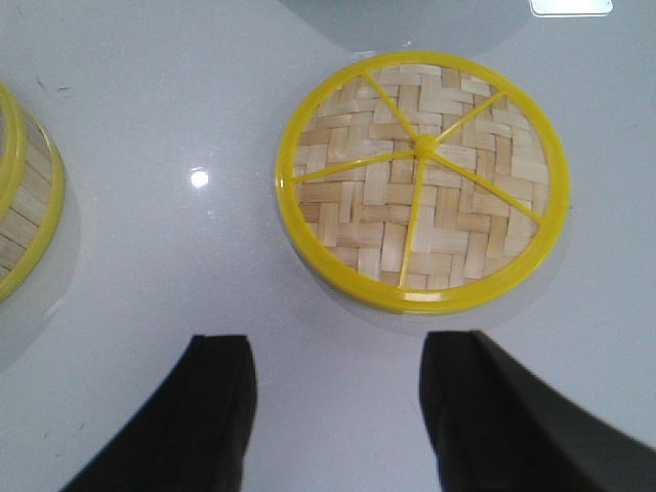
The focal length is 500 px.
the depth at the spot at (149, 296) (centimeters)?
37.0 cm

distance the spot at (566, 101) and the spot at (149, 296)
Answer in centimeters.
37.3 cm

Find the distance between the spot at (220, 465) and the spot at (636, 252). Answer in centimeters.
39.1 cm

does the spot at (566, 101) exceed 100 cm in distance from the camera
nope

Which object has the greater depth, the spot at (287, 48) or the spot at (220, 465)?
the spot at (287, 48)

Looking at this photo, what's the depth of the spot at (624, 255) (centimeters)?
37.8 cm

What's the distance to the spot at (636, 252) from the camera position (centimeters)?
37.9 cm

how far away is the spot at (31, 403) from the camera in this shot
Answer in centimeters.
34.3 cm

